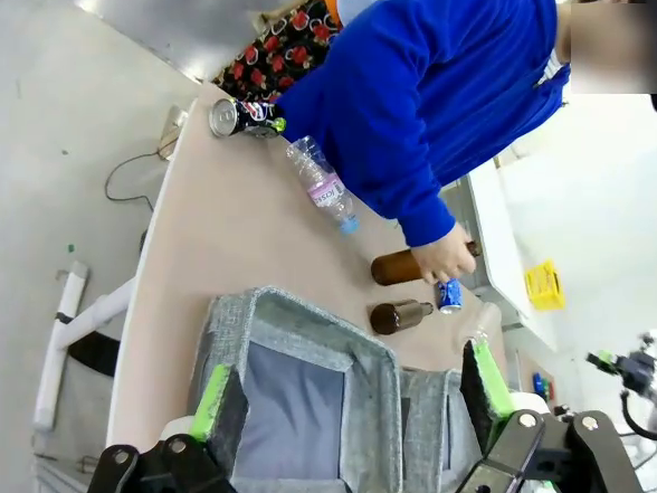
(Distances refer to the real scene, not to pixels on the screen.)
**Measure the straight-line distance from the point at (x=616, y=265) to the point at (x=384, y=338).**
2.666 m

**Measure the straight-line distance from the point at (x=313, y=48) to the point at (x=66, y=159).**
0.846 m

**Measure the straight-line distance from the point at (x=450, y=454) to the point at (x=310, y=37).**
1.104 m

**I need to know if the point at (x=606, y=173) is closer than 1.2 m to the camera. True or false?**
false

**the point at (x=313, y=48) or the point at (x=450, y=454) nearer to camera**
the point at (x=450, y=454)

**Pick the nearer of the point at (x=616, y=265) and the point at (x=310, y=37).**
the point at (x=310, y=37)

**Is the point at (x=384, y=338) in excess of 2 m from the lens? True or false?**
false

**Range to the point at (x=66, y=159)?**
1.095 m

